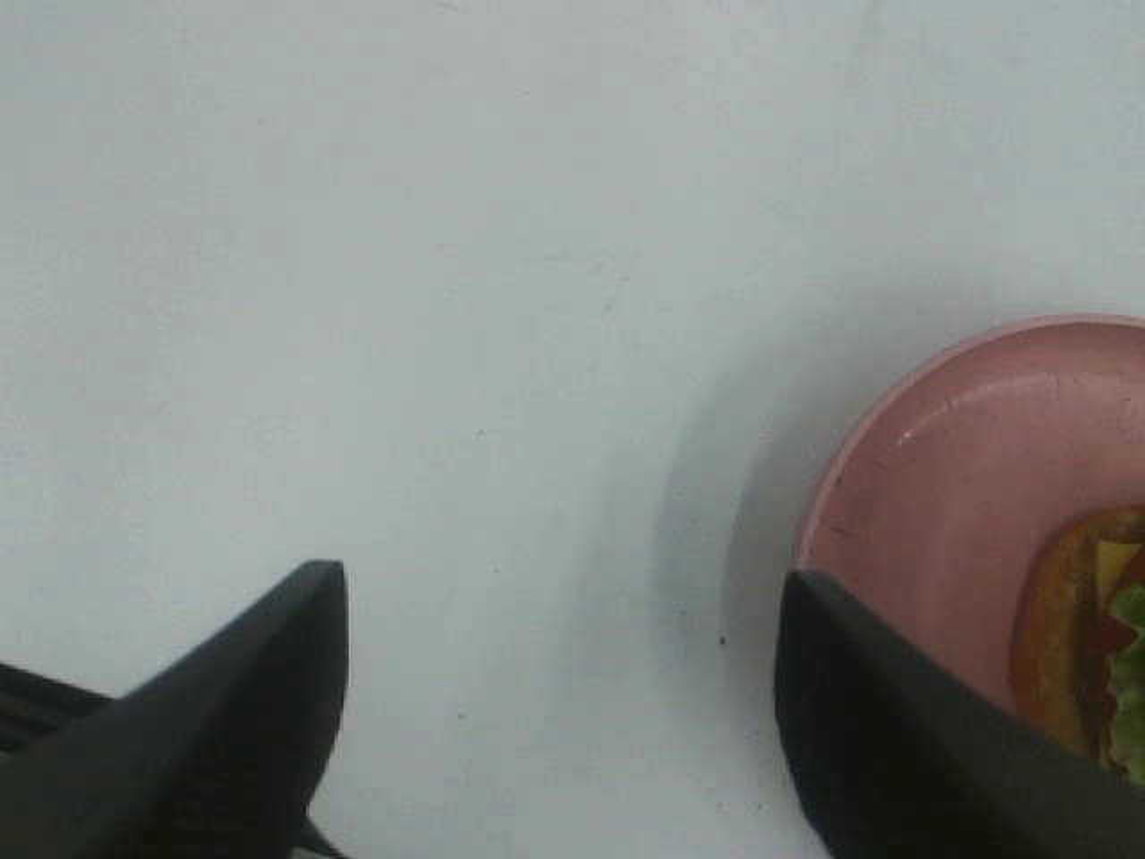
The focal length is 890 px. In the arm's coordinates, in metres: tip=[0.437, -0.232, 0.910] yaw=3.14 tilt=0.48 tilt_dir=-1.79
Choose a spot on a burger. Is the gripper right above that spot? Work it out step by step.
Burger: pixel (1094, 632)
Spot straight below the gripper: (501, 547)
Error right in the image ≈ 0.157 m
Error up in the image ≈ -0.020 m
Image right, in the arm's axes = (cos(yaw), sin(yaw)) = (cos(3.14), sin(3.14)) = (-1.000, 0.002)
Image up, in the arm's axes = (-sin(yaw), cos(yaw)) = (-0.002, -1.000)
Move = error right * image right + error up * image up = 0.157 * (-1.000, 0.002) + (-0.020) * (-0.002, -1.000) = (-0.157, 0.020) m
Target = tip + move = (0.437, -0.232) + (-0.157, 0.020) = (0.280, -0.212) m
Distance to move = sqrt((-0.157)^2 + 0.020^2) = 0.158 m
Lined up (within 0.02 m)? 0.158 >= 0.02, so no
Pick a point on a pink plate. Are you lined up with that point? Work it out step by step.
Pink plate: pixel (947, 485)
Spot straight below the gripper: (501, 547)
Error right in the image ≈ 0.144 m
Error up in the image ≈ 0.020 m
Image right, in the arm's axes = (cos(yaw), sin(yaw)) = (cos(3.14), sin(3.14)) = (-1.000, 0.002)
Image up, in the arm's axes = (-sin(yaw), cos(yaw)) = (-0.002, -1.000)
Move = error right * image right + error up * image up = 0.144 * (-1.000, 0.002) + 0.020 * (-0.002, -1.000) = (-0.144, -0.020) m
Target = tip + move = (0.437, -0.232) + (-0.144, -0.020) = (0.293, -0.252) m
Distance to move = sqrt((-0.144)^2 + (-0.020)^2) = 0.145 m
Lined up (within 0.02 m)? 0.145 >= 0.02, so no
